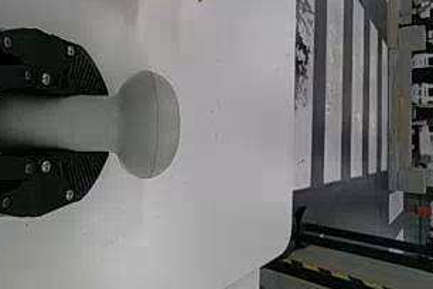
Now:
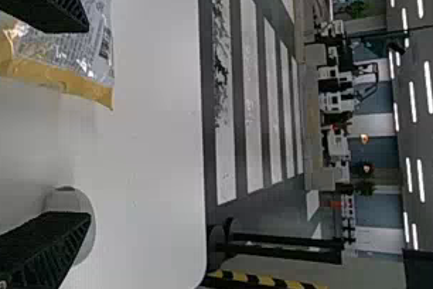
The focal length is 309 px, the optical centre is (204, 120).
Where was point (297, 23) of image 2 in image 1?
[392, 2]
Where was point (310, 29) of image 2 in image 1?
[407, 9]
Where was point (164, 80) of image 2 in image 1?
[256, 5]
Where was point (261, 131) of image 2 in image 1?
[342, 118]
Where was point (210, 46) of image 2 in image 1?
hidden
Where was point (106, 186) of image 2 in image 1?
[187, 109]
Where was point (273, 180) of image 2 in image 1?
[352, 174]
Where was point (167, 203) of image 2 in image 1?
[253, 150]
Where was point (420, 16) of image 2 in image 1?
out of view
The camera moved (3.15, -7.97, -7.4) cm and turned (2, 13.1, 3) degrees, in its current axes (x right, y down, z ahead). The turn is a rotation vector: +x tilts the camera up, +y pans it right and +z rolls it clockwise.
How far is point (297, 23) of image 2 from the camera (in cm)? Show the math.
Same point in image 1: (392, 2)
Lens distortion: small
Without the rotation = (392, 2) rotated by (-2, -13.1, -3) degrees = (299, 18)
Shift in y = 18 − 23 = -5 px, too small to triangulate
Estimated depth ≈ 640.1 cm
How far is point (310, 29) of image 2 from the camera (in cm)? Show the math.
Same point in image 1: (407, 9)
Lens distortion: small
Without the rotation = (407, 9) rotated by (-2, -13.1, -3) degrees = (311, 25)
Shift in y = 25 − 29 = -4 px, too small to triangulate
Estimated depth ≈ 710.3 cm
